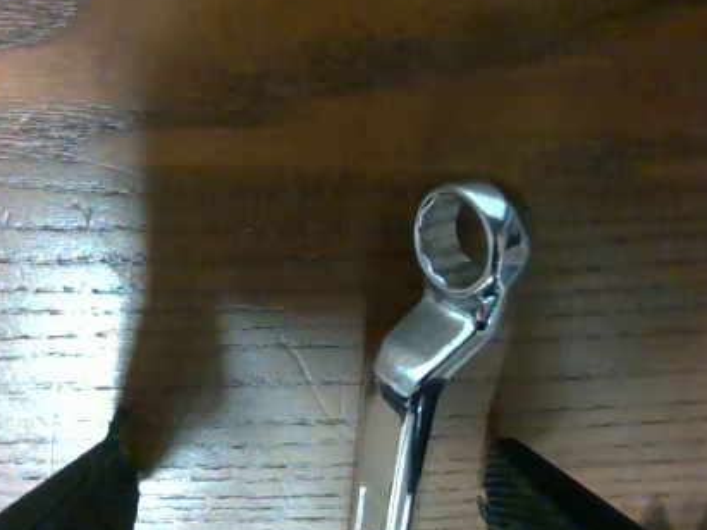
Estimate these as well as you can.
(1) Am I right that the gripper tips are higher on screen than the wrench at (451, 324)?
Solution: no
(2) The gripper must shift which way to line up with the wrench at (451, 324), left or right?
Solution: right
